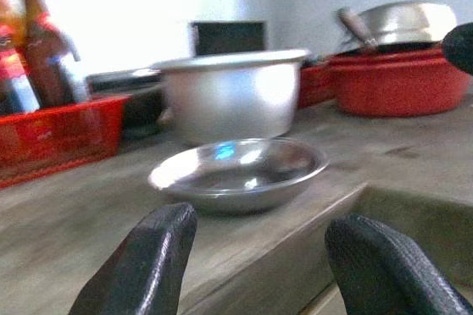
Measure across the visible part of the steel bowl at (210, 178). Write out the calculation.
Actual size ≈ 14.7 cm
Edges: (151, 184), (322, 169)
Size in pixels = √((322 − 151)² + (184 − 169)²) = 172 px
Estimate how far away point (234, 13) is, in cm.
89.7
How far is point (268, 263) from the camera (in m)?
0.238
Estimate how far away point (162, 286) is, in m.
0.066
